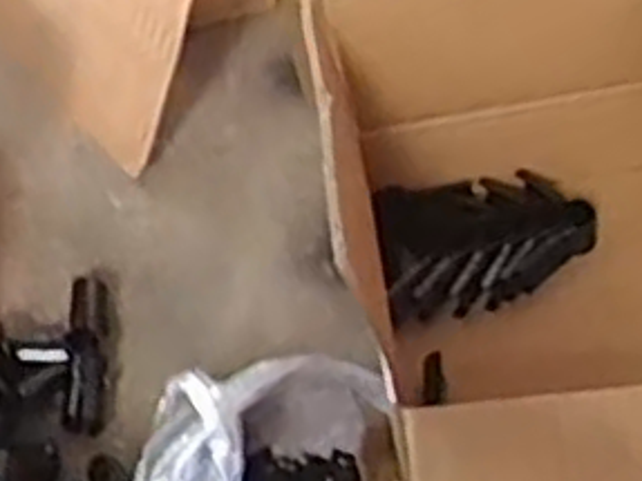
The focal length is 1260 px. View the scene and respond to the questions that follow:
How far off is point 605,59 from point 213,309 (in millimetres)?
375

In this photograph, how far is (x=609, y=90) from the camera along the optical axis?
36.68 inches

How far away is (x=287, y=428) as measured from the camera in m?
0.952

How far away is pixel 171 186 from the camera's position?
1.143 metres

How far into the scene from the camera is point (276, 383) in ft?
2.990

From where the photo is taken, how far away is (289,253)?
42.98 inches

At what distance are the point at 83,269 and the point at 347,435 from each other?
0.291m

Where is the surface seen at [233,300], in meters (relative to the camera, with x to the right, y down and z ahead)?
(-0.073, 0.051, 1.060)

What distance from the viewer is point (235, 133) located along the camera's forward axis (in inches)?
46.86

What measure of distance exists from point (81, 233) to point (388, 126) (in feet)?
0.965

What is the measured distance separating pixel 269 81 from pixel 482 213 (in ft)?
1.046

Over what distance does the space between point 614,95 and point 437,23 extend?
139 mm

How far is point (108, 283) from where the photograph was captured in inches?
41.95

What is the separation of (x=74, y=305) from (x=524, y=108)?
391mm

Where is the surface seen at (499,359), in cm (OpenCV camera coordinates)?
(13.6, 9.0, 95.6)

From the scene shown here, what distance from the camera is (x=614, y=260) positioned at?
91.5 cm

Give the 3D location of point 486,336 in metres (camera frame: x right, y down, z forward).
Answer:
(0.126, 0.074, 0.959)

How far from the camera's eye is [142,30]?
1095mm
